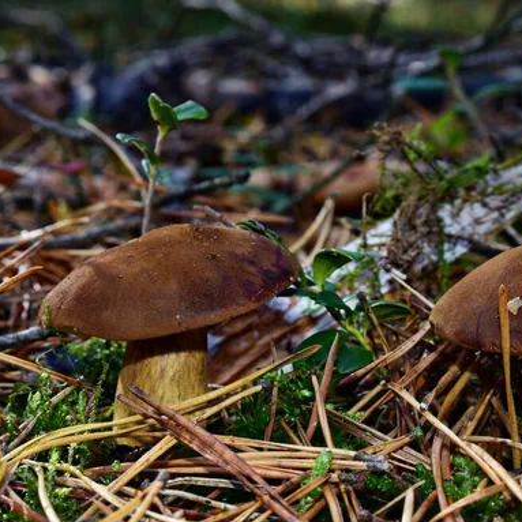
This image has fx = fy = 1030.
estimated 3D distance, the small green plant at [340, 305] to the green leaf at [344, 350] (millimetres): 13
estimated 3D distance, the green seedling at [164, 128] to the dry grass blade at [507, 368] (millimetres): 133
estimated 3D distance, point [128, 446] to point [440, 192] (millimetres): 134
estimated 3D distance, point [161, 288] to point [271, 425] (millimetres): 51
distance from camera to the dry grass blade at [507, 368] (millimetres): 257
